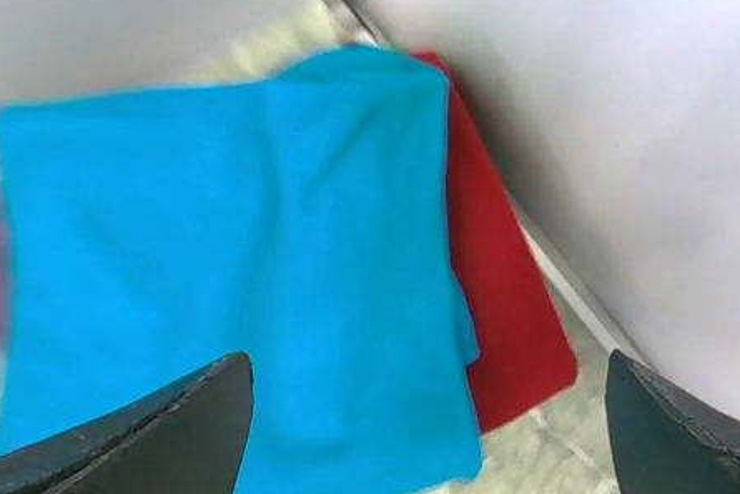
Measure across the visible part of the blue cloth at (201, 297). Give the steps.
True size ≈ 20.1 cm
Endpoints: (5, 319), (449, 271)
Size in the image = √((449 − 5)² + (319 − 271)²) = 447 px
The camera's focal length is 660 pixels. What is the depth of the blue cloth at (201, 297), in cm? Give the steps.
Distance from the camera = focal length × true size ÷ size in the image = 660 × 20.1 ÷ 447 = 29.7 cm
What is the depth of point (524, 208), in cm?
44.6
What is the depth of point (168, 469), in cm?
10.7
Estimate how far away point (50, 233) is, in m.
0.290
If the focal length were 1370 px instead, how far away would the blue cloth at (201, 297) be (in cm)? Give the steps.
Distance from the camera = focal length × true size ÷ size in the image = 1370 × 20.1 ÷ 447 = 61.6 cm
